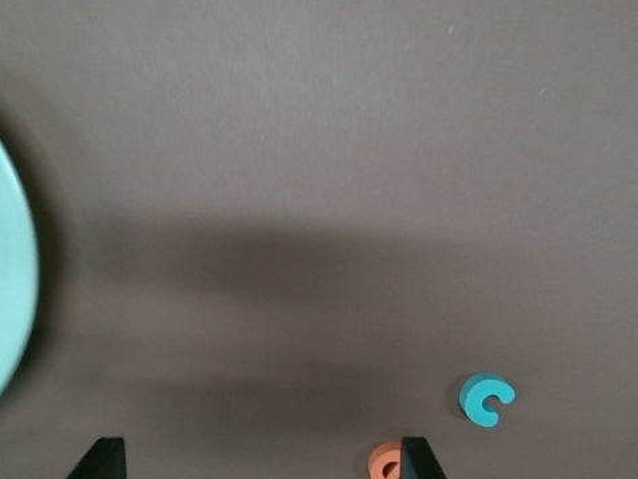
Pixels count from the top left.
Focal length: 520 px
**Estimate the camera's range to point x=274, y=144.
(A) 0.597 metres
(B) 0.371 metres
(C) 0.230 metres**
C

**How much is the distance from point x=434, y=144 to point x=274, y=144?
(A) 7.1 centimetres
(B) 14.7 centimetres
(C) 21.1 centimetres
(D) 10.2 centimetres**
A

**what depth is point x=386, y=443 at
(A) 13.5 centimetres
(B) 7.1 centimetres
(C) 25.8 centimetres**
C

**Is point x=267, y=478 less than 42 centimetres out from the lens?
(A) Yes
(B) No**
A

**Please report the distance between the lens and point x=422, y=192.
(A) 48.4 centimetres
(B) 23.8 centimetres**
B

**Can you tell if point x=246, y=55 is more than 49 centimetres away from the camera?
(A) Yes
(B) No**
B

